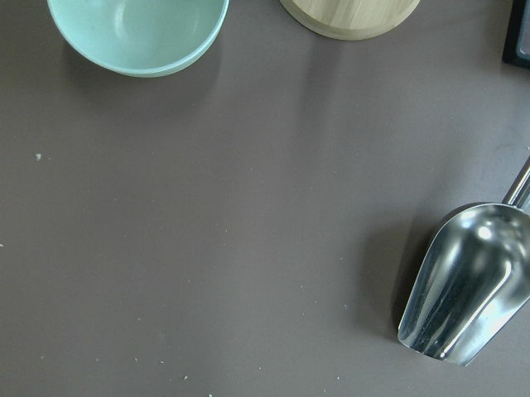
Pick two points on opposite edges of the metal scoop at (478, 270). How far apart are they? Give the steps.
Physical span ≈ 16.8 cm
Edges: (443, 360), (517, 175)
Span in the image = √((517 − 443)² + (360 − 175)²) = 199 px
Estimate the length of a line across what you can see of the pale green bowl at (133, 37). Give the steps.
Physical span ≈ 10.8 cm
Edges: (65, 38), (214, 38)
Span in the image = 214 − 65 = 149 px
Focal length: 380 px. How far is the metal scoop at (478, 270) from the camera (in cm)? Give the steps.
Distance = focal length × physical span ÷ span in the image = 380 × 16.8 ÷ 199 = 32.1 cm
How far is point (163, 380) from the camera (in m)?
0.331
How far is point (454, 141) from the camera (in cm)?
35.2
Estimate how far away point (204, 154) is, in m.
0.338
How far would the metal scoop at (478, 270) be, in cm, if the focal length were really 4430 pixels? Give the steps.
Distance = focal length × physical span ÷ span in the image = 4430 × 16.8 ÷ 199 = 374.0 cm
